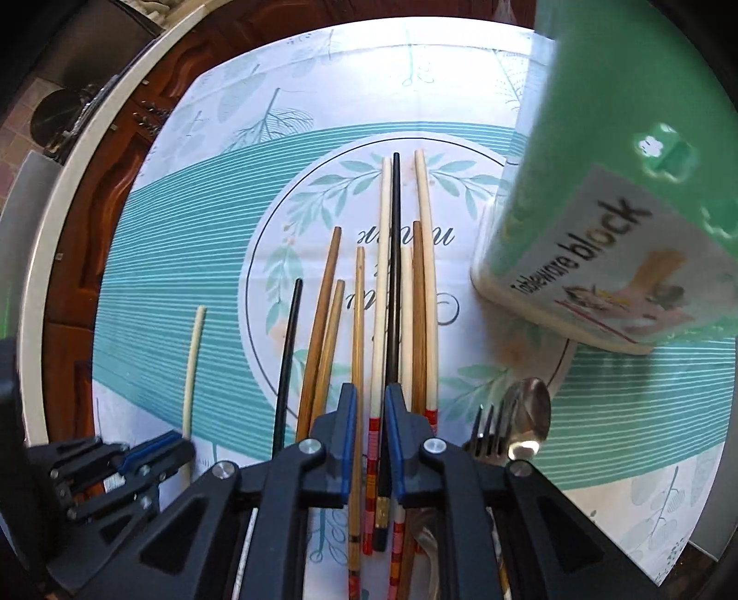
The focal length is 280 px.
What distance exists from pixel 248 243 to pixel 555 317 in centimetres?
19.0

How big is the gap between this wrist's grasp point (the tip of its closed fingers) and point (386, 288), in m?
0.056

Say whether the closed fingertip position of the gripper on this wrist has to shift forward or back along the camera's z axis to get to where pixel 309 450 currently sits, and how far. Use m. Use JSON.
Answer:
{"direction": "back", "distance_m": 0.052}

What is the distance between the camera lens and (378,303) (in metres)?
0.147

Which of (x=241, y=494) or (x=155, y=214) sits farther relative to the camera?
(x=155, y=214)

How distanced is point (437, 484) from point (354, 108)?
0.247m

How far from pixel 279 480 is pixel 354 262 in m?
0.124

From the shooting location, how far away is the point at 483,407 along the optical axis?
130 millimetres

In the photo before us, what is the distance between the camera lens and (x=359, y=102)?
7.21 inches

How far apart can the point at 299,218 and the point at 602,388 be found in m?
0.214

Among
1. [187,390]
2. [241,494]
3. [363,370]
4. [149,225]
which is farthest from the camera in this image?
[149,225]

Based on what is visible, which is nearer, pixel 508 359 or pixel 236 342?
pixel 508 359

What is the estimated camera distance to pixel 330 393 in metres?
0.147

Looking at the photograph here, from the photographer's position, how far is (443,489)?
0.210ft

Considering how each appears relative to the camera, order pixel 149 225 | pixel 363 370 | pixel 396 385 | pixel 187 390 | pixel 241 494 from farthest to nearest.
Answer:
1. pixel 149 225
2. pixel 187 390
3. pixel 363 370
4. pixel 396 385
5. pixel 241 494

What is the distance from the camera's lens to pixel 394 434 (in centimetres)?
9.1

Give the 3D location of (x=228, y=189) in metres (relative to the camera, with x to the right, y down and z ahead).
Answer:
(-0.116, -0.104, 0.193)

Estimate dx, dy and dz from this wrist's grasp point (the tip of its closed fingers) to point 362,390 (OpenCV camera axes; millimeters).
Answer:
(-5, 1, 12)

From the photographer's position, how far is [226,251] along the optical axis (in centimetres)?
18.1

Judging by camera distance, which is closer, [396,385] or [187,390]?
[396,385]

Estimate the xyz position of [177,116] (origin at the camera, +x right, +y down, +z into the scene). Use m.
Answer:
(-0.271, -0.283, 0.249)

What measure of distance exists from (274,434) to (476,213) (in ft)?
0.579

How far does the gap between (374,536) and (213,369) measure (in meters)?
0.145

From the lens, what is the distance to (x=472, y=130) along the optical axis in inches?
6.34

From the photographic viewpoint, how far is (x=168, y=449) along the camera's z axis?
5.25 inches

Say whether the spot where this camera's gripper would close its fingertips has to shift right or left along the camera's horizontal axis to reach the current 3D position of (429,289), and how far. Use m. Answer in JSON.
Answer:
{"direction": "right", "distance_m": 0.029}

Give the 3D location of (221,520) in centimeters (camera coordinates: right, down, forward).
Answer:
(-3.6, 4.9, 4.8)
